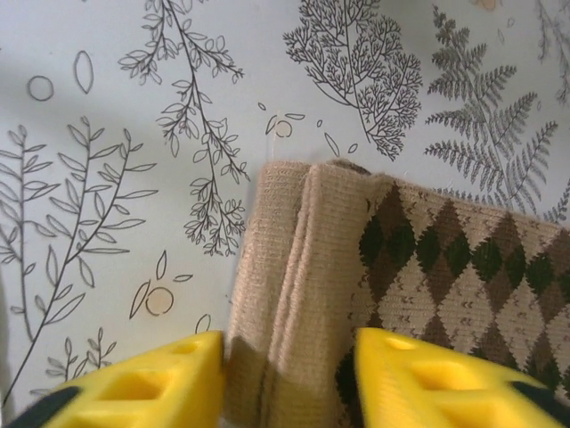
The spot at pixel [66, 223] sits 0.088 m from the camera.
The spot at pixel [63, 91] sits 0.090 m from the camera.
The spot at pixel [195, 409] sits 0.065 m from the camera.
The spot at pixel [31, 237] sits 0.085 m from the camera.
The spot at pixel [45, 103] sits 0.088 m from the camera.
